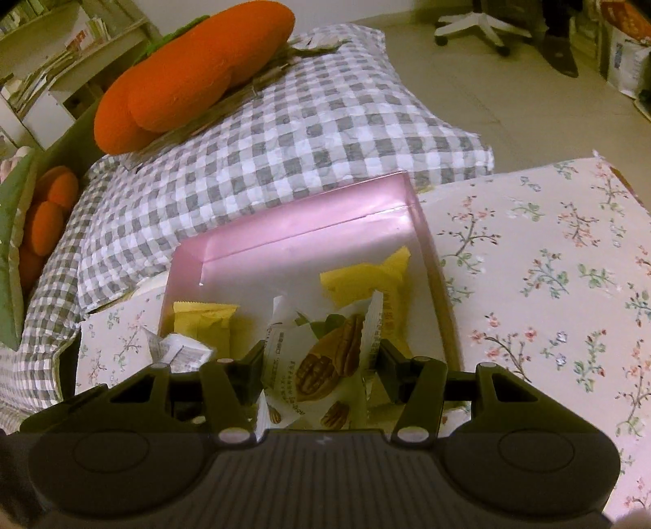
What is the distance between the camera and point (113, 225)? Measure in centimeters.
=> Approximately 33.9 cm
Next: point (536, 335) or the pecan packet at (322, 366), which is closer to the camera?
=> The pecan packet at (322, 366)
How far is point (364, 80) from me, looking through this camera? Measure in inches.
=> Approximately 12.2 in
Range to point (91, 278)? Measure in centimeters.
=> Approximately 34.9 cm
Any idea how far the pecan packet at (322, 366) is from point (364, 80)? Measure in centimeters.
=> Approximately 34.1 cm
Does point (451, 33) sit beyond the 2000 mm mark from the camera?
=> No
